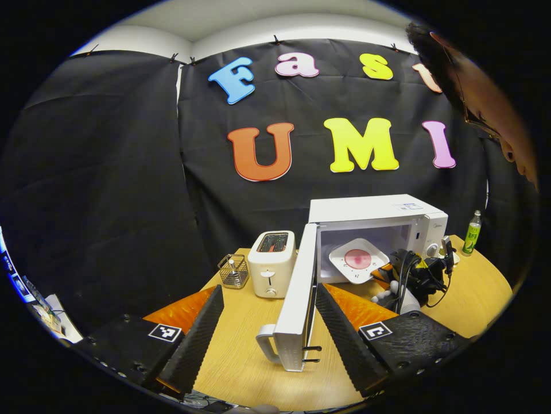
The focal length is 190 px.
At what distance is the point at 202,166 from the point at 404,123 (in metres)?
0.983

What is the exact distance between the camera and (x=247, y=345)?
0.939ft

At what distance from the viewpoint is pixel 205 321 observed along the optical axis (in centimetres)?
8.7

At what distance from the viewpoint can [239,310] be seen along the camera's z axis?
40.7 centimetres

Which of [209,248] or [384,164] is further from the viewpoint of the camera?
[209,248]

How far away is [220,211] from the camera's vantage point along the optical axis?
31.82 inches

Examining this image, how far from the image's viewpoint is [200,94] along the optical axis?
694mm

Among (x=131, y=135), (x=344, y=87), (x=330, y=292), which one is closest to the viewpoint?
(x=330, y=292)

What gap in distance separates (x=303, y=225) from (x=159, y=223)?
62.6 centimetres

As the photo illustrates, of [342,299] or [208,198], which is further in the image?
[208,198]

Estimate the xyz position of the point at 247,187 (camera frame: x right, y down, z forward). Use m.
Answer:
(-0.122, -0.094, 0.771)

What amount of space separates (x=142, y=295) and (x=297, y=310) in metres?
0.819

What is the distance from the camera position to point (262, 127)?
73.2 centimetres

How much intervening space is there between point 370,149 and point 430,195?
402 millimetres

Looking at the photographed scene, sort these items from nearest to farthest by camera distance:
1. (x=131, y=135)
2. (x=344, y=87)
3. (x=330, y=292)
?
(x=330, y=292) < (x=131, y=135) < (x=344, y=87)

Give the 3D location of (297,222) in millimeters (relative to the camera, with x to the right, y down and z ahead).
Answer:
(96, 78, 780)

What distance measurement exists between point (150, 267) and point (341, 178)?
94.6cm

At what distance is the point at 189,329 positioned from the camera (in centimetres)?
7.1

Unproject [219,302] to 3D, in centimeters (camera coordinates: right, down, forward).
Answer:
(-4.5, 8.7, 12.2)

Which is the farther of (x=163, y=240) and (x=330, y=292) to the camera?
(x=163, y=240)

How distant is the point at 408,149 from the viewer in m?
0.640

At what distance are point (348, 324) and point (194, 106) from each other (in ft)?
3.267

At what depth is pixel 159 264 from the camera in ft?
2.141
